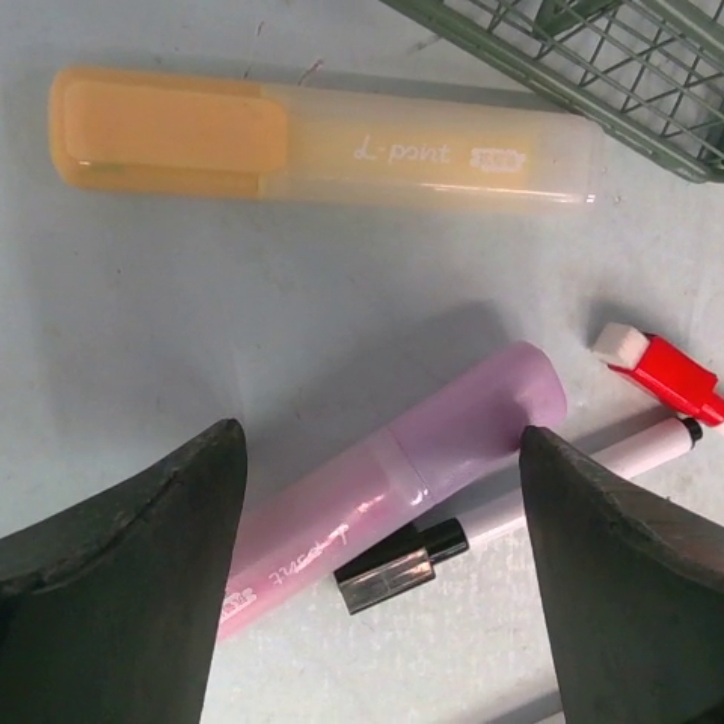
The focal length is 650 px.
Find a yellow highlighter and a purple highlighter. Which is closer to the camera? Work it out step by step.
Yellow highlighter: pixel (156, 131), depth ≈ 12.2 cm
Purple highlighter: pixel (448, 444), depth ≈ 14.7 cm
Comparison: 12.2 < 14.7
Closer: yellow highlighter
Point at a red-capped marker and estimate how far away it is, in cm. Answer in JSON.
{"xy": [635, 353], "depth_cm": 16.0}
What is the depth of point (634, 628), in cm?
8.1
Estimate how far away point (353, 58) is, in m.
0.14
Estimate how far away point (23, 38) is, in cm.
12.9
